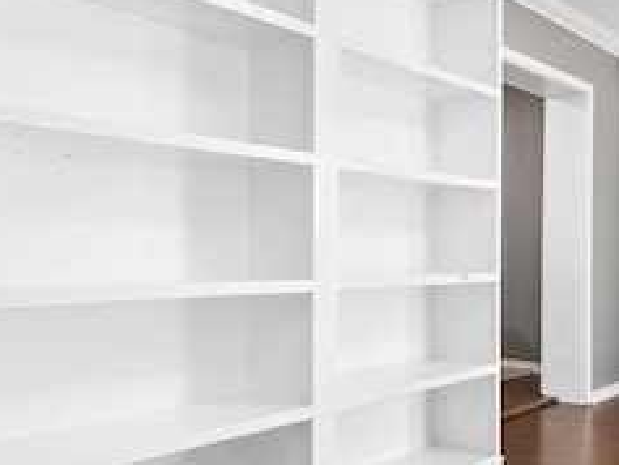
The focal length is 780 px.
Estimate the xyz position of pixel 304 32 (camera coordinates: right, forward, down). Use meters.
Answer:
(-0.02, 2.45, -0.62)

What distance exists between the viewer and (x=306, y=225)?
2487 millimetres

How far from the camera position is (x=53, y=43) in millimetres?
2088

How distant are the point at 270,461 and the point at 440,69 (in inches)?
72.7

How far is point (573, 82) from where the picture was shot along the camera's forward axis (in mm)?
4870

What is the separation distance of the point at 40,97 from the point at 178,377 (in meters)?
0.93

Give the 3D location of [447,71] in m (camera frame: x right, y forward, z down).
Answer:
(0.60, 3.43, -0.69)

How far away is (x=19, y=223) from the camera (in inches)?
78.4

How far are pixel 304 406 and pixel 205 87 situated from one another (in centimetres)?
107

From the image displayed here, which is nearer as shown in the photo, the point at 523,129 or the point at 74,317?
the point at 74,317

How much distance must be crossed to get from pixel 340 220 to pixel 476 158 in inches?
30.5

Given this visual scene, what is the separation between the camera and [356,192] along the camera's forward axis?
316cm

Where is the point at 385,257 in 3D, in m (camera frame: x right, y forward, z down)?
(0.32, 3.30, 0.11)

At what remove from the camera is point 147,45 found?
233cm

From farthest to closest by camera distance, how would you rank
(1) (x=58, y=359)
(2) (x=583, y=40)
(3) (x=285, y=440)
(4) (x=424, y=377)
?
1. (2) (x=583, y=40)
2. (4) (x=424, y=377)
3. (3) (x=285, y=440)
4. (1) (x=58, y=359)

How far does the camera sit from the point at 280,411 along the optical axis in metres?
2.41

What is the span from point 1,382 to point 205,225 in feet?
2.66

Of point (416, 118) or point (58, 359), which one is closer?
point (58, 359)

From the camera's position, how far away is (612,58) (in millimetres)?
5438

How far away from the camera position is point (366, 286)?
108 inches

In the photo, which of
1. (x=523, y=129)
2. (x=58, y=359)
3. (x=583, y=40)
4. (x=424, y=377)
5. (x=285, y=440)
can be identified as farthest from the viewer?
(x=523, y=129)

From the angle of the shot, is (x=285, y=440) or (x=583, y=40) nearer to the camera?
(x=285, y=440)

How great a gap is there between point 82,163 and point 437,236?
6.09 ft
